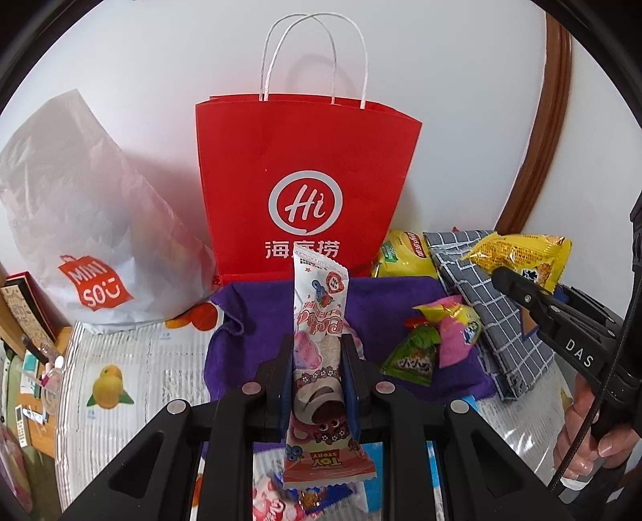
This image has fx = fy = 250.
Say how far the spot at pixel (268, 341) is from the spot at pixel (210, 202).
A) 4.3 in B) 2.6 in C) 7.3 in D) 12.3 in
C)
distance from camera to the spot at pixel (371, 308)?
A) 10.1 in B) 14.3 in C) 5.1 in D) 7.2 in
B)
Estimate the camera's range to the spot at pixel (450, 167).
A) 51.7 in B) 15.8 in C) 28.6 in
B)
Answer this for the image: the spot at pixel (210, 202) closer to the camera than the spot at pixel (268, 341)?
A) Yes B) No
A)
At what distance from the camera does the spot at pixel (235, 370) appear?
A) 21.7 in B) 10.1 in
B)
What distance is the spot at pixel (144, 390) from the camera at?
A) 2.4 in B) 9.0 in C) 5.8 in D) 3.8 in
B)
